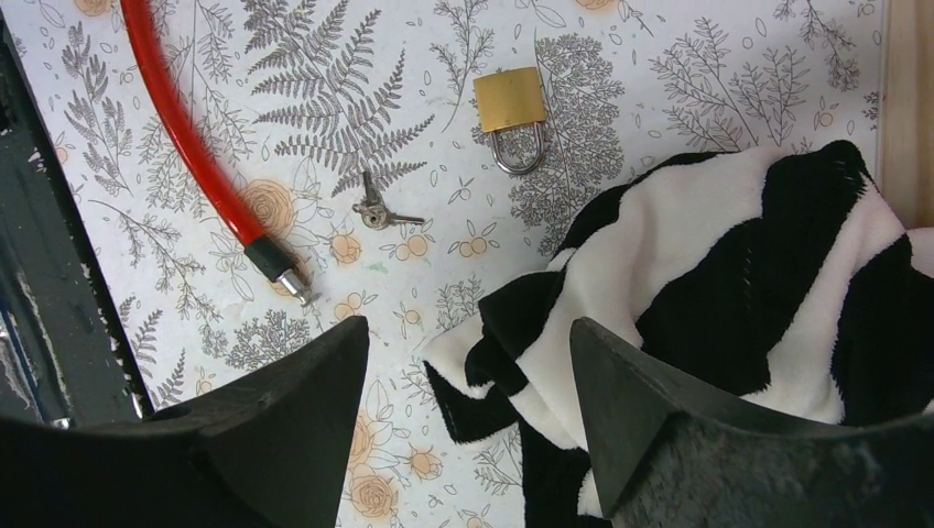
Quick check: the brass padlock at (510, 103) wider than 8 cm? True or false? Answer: False
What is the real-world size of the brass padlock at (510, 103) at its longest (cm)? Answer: 5.7
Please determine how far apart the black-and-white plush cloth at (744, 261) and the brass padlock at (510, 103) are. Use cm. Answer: 14.9
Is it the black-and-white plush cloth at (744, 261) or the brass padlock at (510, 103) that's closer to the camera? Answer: black-and-white plush cloth
